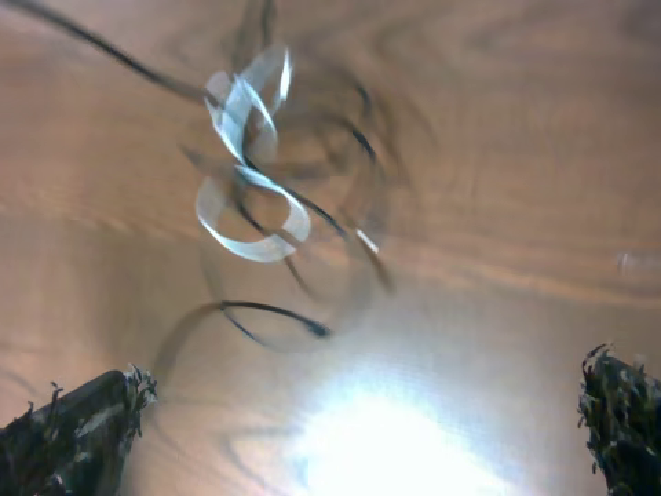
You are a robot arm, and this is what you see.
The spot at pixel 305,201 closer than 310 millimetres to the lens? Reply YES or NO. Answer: NO.
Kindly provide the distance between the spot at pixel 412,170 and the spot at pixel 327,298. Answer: roughly 162 millimetres
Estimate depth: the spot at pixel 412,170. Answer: 456 millimetres or so.
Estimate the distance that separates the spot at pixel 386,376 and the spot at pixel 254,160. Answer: 287 millimetres or so.
